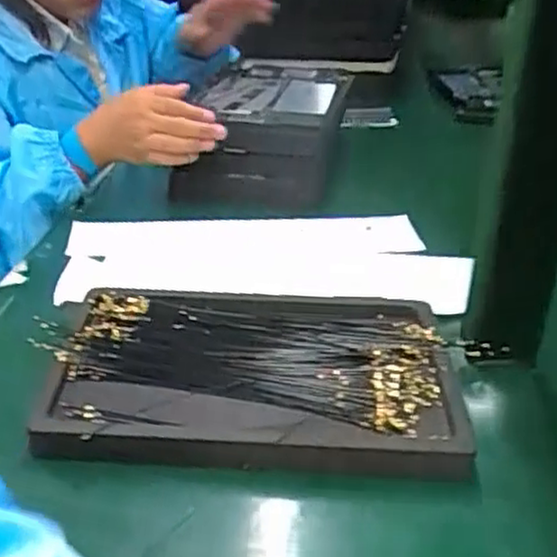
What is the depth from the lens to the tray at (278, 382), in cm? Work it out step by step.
Edges: (29, 417), (475, 440)
Physical size across the view ≈ 28.7 cm
Size in the image = √((475 − 29)² + (440 − 417)²) = 447 px
Focal length ≈ 710 px
Depth = focal length × physical size ÷ size in the image = 710 × 28.7 ÷ 447 = 45.6 cm
